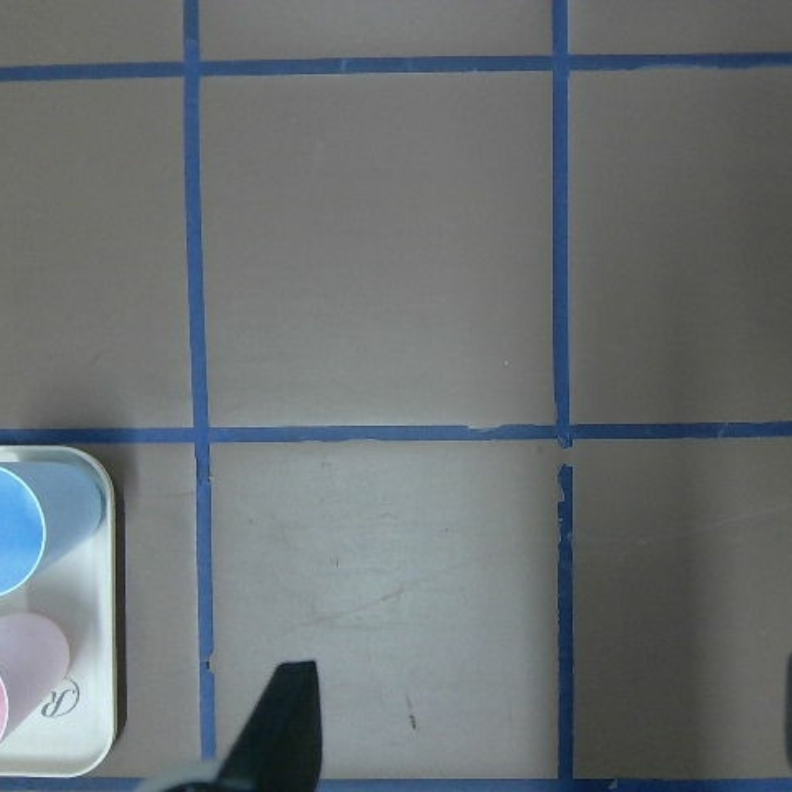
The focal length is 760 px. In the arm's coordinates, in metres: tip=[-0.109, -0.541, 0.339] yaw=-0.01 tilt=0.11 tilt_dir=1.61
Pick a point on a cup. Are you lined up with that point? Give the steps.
Cup: at (25, 512)
Spot straight below the gripper: (516, 482)
Error right in the image ≈ -0.299 m
Error up in the image ≈ -0.006 m
Image right, in the arm's axes = (cos(yaw), sin(yaw)) = (cos(-0.01), sin(-0.01)) = (1.000, -0.010)
Image up, in the arm's axes = (-sin(yaw), cos(yaw)) = (0.010, 1.000)
Move = error right × image right + error up × image up = -0.299 × (1.000, -0.010) + (-0.006) × (0.010, 1.000) = (-0.299, -0.003) m
Goal = tip + move = (-0.109, -0.541) + (-0.299, -0.003) = (-0.408, -0.544) m
Length of the move = √((-0.299)² + (-0.003)²) = 0.299 m
Lined up (within 0.02 m)? 0.299 ≥ 0.02, so no
